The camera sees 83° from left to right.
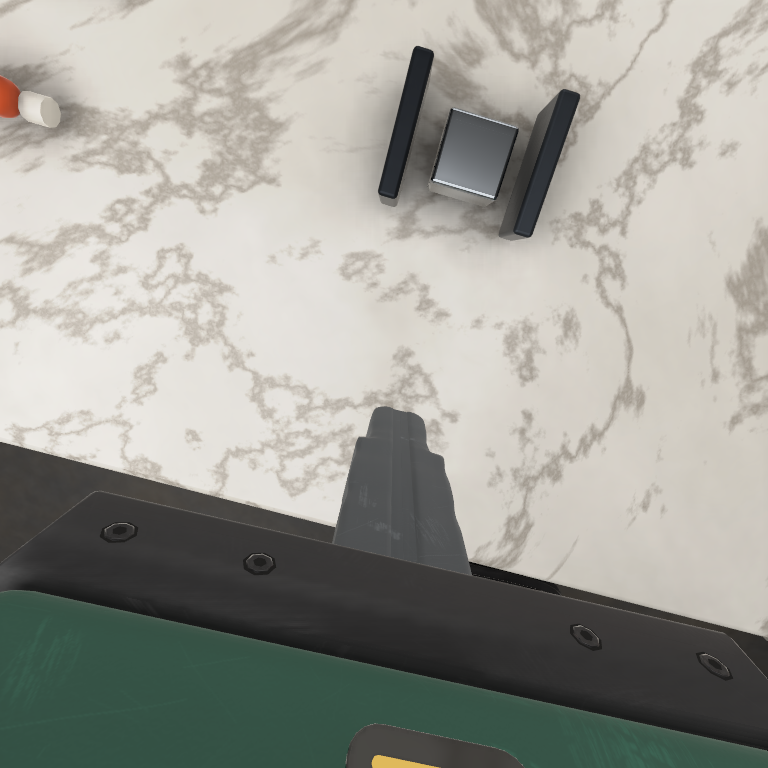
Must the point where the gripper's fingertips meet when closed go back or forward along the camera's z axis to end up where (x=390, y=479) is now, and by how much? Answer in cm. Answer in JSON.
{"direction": "back", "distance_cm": 6.4}

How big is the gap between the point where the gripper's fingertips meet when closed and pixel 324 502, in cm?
26.7

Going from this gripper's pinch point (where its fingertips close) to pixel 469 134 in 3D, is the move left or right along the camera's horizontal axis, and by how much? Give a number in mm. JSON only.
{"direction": "right", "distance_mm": 55}

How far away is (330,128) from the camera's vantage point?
338 millimetres

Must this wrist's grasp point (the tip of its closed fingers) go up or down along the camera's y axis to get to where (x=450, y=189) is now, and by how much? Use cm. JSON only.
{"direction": "up", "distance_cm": 16.3}

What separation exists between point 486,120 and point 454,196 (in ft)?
0.182

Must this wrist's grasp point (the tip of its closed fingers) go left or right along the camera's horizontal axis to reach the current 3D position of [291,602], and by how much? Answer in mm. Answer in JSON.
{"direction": "left", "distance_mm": 16}

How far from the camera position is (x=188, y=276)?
0.372 metres

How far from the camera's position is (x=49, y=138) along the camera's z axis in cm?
34.6

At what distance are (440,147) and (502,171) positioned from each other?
1.84 inches

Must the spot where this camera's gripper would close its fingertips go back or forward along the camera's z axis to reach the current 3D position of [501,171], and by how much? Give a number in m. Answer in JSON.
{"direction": "forward", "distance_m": 0.122}

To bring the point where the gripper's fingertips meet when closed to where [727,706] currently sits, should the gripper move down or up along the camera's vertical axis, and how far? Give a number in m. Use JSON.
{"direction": "down", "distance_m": 0.023}

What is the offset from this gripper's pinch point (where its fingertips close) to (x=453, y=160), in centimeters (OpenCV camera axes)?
(4.5, -17.9, 12.1)

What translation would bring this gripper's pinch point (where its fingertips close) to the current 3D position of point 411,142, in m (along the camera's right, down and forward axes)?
(0.014, -0.181, 0.103)

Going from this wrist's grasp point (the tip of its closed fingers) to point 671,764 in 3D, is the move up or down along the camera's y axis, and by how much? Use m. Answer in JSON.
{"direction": "down", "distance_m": 0.021}

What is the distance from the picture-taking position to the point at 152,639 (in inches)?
1.91

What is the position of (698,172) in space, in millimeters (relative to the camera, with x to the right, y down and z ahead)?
(245, -165, 339)

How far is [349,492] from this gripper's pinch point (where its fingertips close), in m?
0.076

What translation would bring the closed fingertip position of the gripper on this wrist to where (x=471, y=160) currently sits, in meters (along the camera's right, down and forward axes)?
(0.057, -0.178, 0.121)

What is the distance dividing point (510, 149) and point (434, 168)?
2.11 inches
